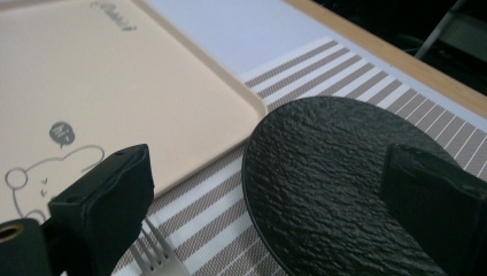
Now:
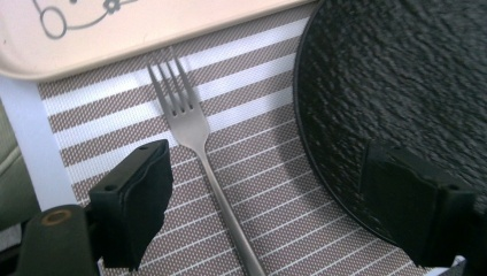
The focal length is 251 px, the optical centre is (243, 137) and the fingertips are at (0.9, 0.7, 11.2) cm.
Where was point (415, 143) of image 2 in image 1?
[367, 220]
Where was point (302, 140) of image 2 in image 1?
[271, 252]
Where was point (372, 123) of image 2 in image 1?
[325, 216]
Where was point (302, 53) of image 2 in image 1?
[246, 181]
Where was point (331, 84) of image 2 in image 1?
[278, 197]
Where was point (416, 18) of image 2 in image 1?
[320, 131]
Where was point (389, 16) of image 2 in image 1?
[301, 136]
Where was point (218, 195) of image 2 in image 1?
out of view
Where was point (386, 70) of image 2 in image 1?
[317, 172]
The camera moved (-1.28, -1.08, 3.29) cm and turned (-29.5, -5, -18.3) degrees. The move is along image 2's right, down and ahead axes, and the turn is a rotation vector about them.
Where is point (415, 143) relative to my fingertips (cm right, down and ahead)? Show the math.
Same point in image 1: (367, 220)
Lens distortion: small
With the camera's turn undone = (367, 220) rotated by (29.5, 5, 18.3) degrees = (374, 127)
Parallax in x = 374 − 415 = -41 px
Pixels from centre = 374 − 243 = 131 px
Depth = (focal length × move right − pixels from centre × move ahead) ÷ parallax = (251 × (-1.28) − 131 × 3.29) ÷ (-41) = (-321.28 − 430.99) ÷ (-41) = -752.27 ÷ (-41) = 18.3 cm
Right of the camera ≈ 12.7 cm
Down from the camera ≈ 0.4 cm
Offset = (right, down, depth) − fingertips = (12.7, 0.4, 18.3) − (0.9, 0.7, 11.2) = (11.8, -0.3, 7.1) cm
Would the fingertips close on that exact spot? no
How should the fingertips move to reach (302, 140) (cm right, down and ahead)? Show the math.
Same point in image 1: (271, 252)
Lens distortion: small
With the camera's turn undone = (271, 252) rotated by (29.5, 5, 18.3) degrees = (275, 124)
Parallax in x = 275 − 302 = -27 px
Pixels from centre = 275 − 243 = 32 px
Depth = (focal length × move right − pixels from centre × move ahead) ÷ parallax = (251 × (-1.28) − 32 × 3.29) ÷ (-27) = (-321.28 − 105.28) ÷ (-27) = -426.56 ÷ (-27) = 15.8 cm
Right of the camera = (x − centre x) × depth ÷ focal length = (302 − 243) × 15.8 ÷ 251 = 3.7 cm
Down from the camera = (y − centre y) × depth ÷ focal length = (140 − 137) × 15.8 ÷ 251 = 0.2 cm
Offset = (right, down, depth) − fingertips = (3.7, 0.2, 15.8) − (0.9, 0.7, 11.2) = (2.8, -0.5, 4.6) cm
Would the fingertips close on that exact spot? no
